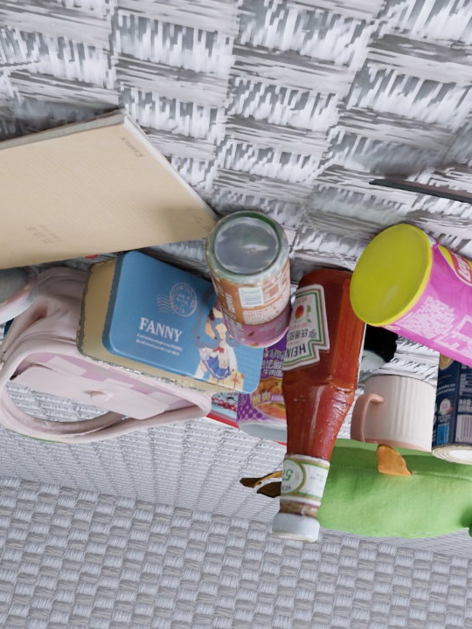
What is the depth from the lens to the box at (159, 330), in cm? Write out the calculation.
Edge pixels: (83, 296), (264, 350)
Actual span parallel to the image plane ≈ 16.0 cm
Apparent span = √((264 − 83)² + (350 − 296)²) = 189 px
Focal length ≈ 800 px
Distance from the camera = focal length × actual span ÷ apparent span = 800 × 16.0 ÷ 189 = 67.7 cm
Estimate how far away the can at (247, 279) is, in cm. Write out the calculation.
Edge pixels: (246, 211), (253, 347)
Actual span parallel to the image plane ≈ 10.4 cm
Apparent span = √((253 − 246)² + (347 − 211)²) = 136 px
Distance from the camera = focal length × actual span ÷ apparent span = 800 × 10.4 ÷ 136 = 61.2 cm
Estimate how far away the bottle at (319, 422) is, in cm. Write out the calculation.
Edge pixels: (333, 268), (297, 539)
Actual span parallel to the image plane ≈ 20.9 cm
Apparent span = √((333 − 297)² + (539 − 268)²) = 273 px
Distance from the camera = focal length × actual span ÷ apparent span = 800 × 20.9 ÷ 273 = 61.2 cm
